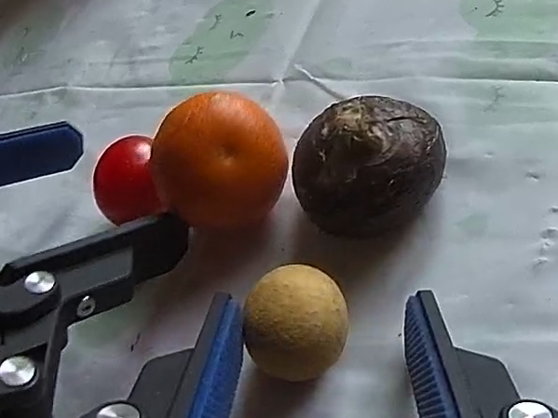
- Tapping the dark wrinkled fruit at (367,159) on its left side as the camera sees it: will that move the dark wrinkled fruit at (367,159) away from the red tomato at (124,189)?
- Yes.
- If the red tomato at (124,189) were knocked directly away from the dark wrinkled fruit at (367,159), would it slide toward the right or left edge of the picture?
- Left.
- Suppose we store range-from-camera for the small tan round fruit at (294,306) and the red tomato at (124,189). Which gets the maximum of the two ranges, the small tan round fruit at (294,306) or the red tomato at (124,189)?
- The red tomato.
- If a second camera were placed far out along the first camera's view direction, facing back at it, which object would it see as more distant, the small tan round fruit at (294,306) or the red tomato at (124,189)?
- The small tan round fruit.
